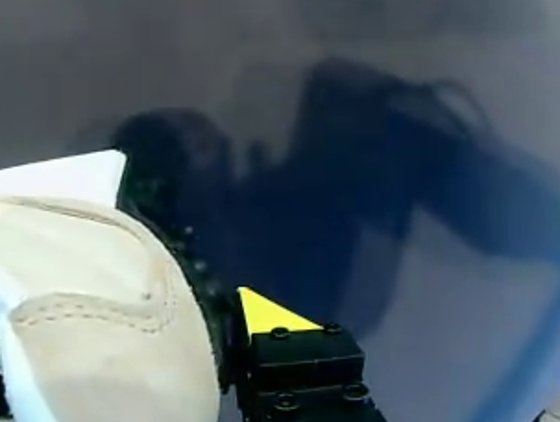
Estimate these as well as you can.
(1) How far is point <501, 132> from me, looking through this camera? [m] No need to be exact.
Solution: around 0.31 metres
(2) Is the distance from the camera to point <481, 154> greater than the distance to point <207, 228>? Reply YES or NO.
Solution: YES
(3) Distance of point <237, 269> from the lens? [m] No need to be exact.
Solution: around 0.23 metres
(4) Can you tell how far point <302, 260> is from the camera? [m] No need to be exact.
Solution: around 0.24 metres
(5) What is the Euclidean distance between point <237, 269> and point <207, 228>? [m] No need to be exact.
Solution: around 0.03 metres
